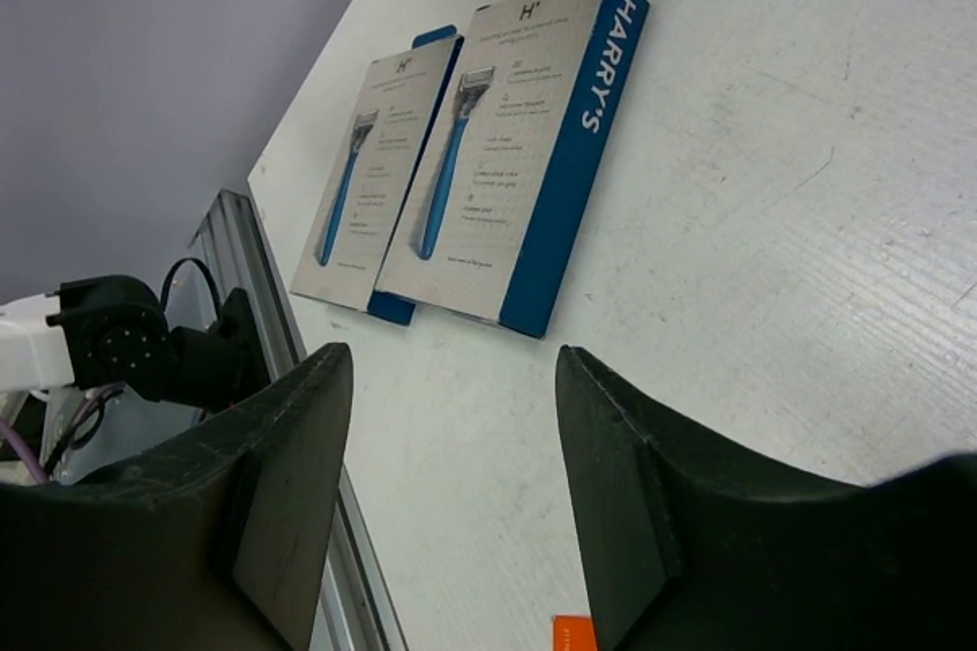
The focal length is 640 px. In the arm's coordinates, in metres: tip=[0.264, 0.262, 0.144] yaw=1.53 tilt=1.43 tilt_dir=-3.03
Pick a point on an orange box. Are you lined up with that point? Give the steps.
Orange box: pixel (572, 630)
Where the gripper would land if lowered straight down: (728, 445)
Error right in the image ≈ -0.041 m
Error up in the image ≈ -0.060 m
Image right, in the arm's axes = (cos(yaw), sin(yaw)) = (cos(1.53), sin(1.53)) = (0.041, 0.999)
Image up, in the arm's axes = (-sin(yaw), cos(yaw)) = (-0.999, 0.041)
Move = error right × image right + error up × image up = -0.041 × (0.041, 0.999) + (-0.060) × (-0.999, 0.041) = (0.058, -0.043) m
Goal = tip + move = (0.264, 0.262) + (0.058, -0.043) = (0.322, 0.219) m
Distance to move = √(0.058² + (-0.043)²) = 0.072 m
Lined up (within 0.02 m)? 0.072 ≥ 0.02, so no
